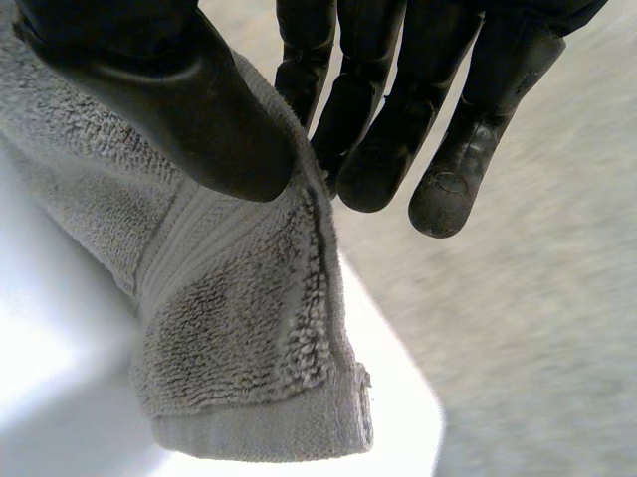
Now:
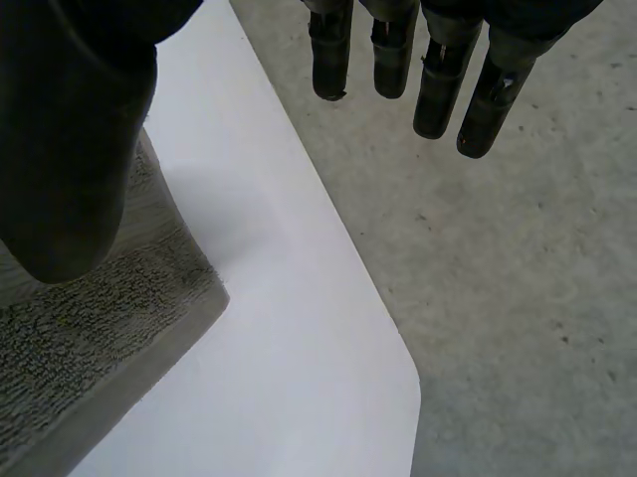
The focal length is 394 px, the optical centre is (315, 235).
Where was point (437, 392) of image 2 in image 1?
[458, 422]
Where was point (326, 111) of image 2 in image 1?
[341, 210]
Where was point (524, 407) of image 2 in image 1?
[532, 430]
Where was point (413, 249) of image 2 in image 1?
[418, 305]
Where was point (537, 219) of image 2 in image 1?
[505, 272]
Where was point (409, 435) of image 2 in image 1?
[428, 453]
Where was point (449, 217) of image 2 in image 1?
[440, 277]
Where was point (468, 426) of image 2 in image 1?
[490, 452]
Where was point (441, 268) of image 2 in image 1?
[442, 317]
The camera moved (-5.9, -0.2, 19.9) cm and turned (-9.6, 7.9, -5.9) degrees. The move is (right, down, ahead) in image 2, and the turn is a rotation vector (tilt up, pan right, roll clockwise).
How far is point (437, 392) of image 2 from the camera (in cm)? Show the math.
In image 1: (458, 422)
Lens distortion: small
With the camera's turn undone = (458, 422) rotated by (9.6, -7.9, 5.9) degrees = (378, 351)
Disparity in x = 378 - 437 = -59 px
Pixels from centre = 378 - 315 = 63 px
Depth = (focal length × move right - pixels from centre × move ahead) / disparity = (394 × (-5.9) - 63 × 19.9) / (-59) = (-2324.6 - 1253.7) / (-59) = -3578.3 / (-59) = 60.6 cm
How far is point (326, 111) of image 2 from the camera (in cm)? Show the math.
In image 1: (341, 210)
Lens distortion: small
With the camera's turn undone = (341, 210) rotated by (9.6, -7.9, 5.9) degrees = (292, 142)
Disparity in x = 292 - 326 = -34 px
Pixels from centre = 292 - 315 = -23 px
Depth = (focal length × move right - pixels from centre × move ahead) / disparity = (394 × (-5.9) - (-23) × 19.9) / (-34) = (-2324.6 - (-457.7)) / (-34) = -1866.9 / (-34) = 54.9 cm
